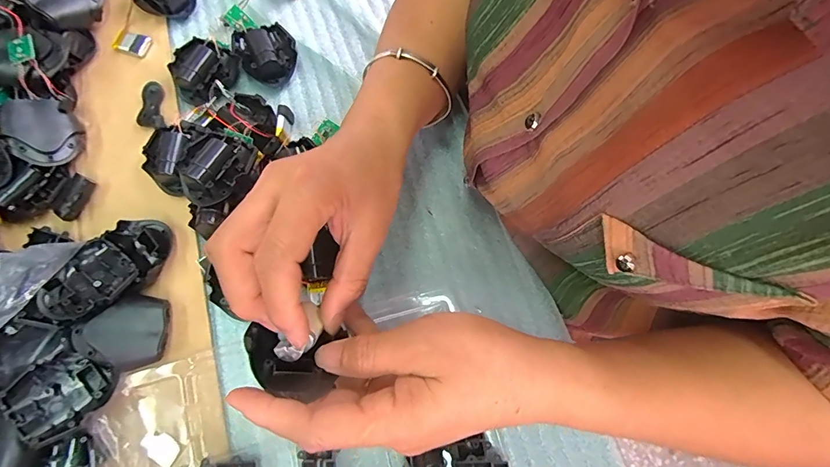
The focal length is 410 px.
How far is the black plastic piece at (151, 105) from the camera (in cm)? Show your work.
Edges: (151, 81), (153, 129)
True span ≈ 4.2 cm
Span in pixels = √((153 − 151)² + (129 − 81)²) = 48 px
Distance from the camera = focal length × true span / span in pixels = 410 × 4.2 / 48 = 35.9 cm
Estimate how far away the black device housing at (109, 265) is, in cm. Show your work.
Edges: (31, 313), (167, 225)
True span ≈ 12.4 cm
Span in pixels = √((167 − 31)² + (313 − 225)²) = 162 px
Distance from the camera = focal length × true span / span in pixels = 410 × 12.4 / 162 = 31.4 cm
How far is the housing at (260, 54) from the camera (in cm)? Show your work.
Edges: (231, 47), (296, 47)
True span ≈ 5.9 cm
Span in pixels = 296 − 231 = 65 px
Distance from the camera = focal length × true span / span in pixels = 410 × 5.9 / 65 = 37.2 cm
